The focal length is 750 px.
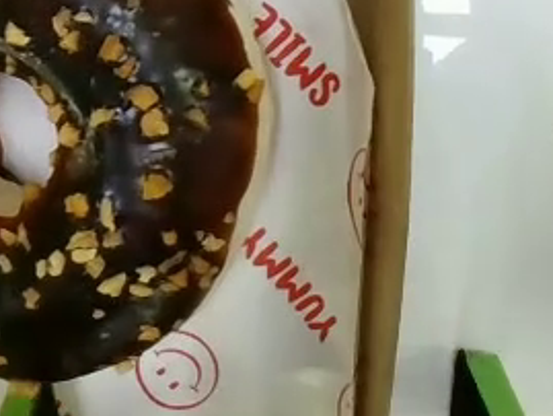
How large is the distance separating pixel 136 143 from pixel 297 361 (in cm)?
6.8

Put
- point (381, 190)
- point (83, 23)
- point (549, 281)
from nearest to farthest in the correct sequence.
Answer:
point (83, 23) → point (381, 190) → point (549, 281)

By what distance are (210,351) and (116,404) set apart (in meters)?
0.025

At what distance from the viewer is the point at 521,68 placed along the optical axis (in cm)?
13.2

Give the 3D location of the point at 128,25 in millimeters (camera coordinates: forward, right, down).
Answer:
(101, -21, -26)

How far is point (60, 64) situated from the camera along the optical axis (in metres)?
0.102

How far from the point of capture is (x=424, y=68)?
13.4 cm

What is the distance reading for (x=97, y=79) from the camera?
4.02 inches

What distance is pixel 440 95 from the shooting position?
0.136m

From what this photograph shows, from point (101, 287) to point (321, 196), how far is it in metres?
0.048

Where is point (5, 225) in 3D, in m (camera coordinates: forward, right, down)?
(0.116, -0.044, 0.003)

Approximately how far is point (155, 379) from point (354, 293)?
4.7cm

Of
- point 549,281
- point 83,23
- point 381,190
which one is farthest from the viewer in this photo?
point 549,281

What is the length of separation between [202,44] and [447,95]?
0.052 m

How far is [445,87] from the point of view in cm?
13.5

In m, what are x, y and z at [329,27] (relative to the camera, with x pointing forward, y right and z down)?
(0.129, 0.010, -0.032)

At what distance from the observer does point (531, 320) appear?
0.148m

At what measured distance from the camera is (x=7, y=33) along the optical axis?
0.332ft

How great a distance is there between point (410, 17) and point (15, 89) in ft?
0.238

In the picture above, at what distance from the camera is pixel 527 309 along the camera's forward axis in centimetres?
14.7

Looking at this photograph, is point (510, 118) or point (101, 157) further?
point (510, 118)

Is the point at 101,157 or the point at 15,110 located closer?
the point at 101,157

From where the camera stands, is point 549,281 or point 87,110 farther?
point 549,281
